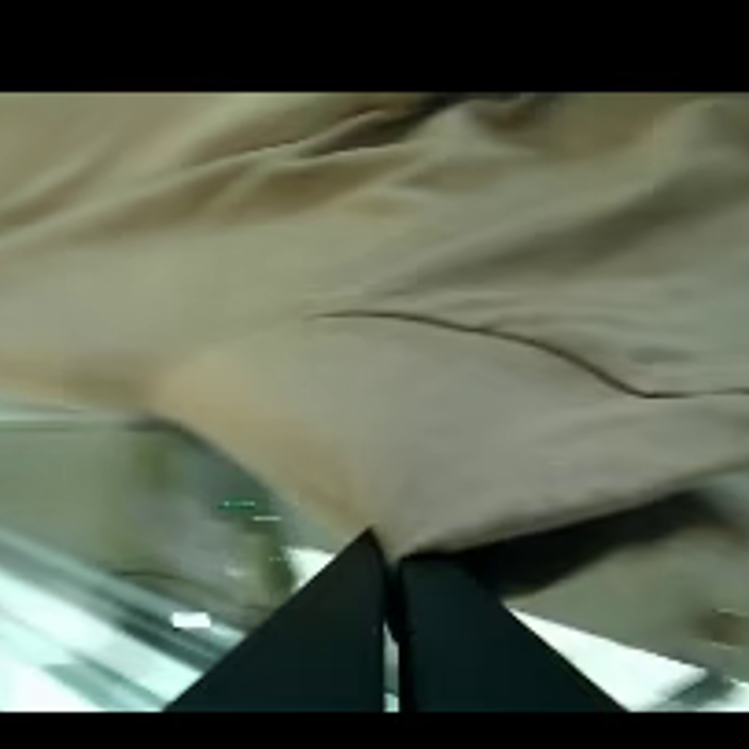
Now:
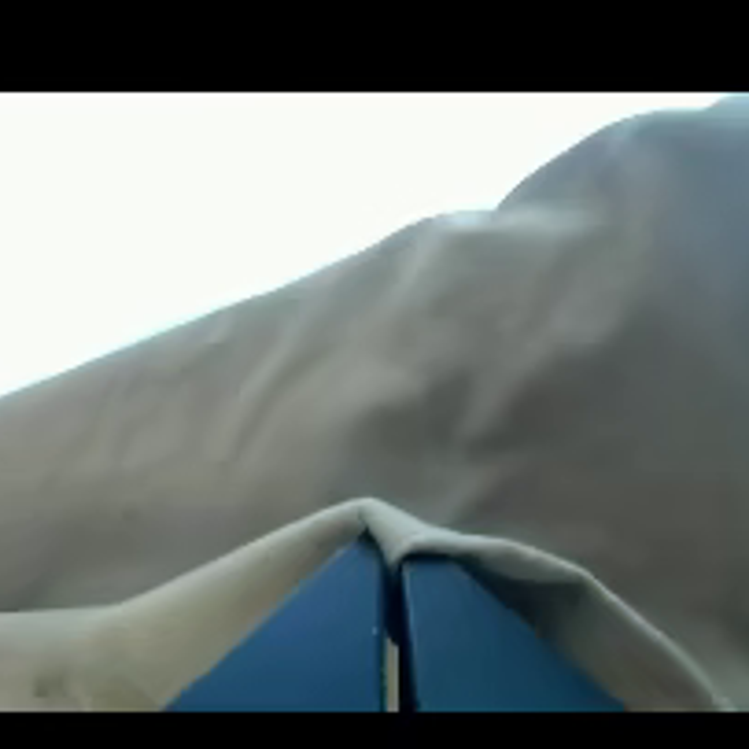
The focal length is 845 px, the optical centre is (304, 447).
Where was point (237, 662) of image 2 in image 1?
on the gripper
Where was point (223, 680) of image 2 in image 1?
on the gripper
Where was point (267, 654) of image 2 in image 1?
on the gripper
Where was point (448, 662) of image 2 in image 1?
on the gripper
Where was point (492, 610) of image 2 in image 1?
on the gripper
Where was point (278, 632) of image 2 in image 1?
on the gripper
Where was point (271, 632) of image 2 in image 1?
on the gripper
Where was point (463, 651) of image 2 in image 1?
on the gripper
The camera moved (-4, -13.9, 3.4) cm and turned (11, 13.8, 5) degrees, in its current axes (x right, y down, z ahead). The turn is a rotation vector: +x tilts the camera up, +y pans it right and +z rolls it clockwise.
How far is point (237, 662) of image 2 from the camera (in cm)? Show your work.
Same point in image 1: it moves with the camera, so can't triangulate
Estimated depth ≈ 10.9 cm
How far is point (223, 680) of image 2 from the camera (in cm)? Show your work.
Same point in image 1: it moves with the camera, so can't triangulate
Estimated depth ≈ 10.5 cm
